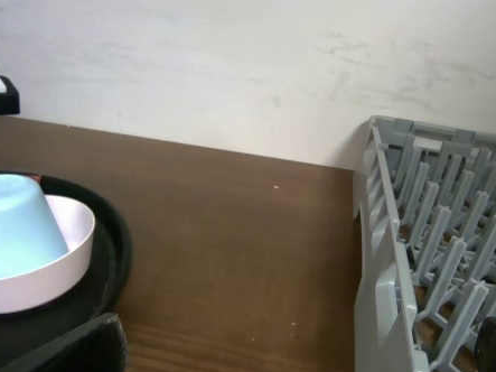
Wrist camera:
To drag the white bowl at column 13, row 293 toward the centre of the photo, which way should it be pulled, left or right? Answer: Right
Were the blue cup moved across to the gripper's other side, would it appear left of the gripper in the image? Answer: No
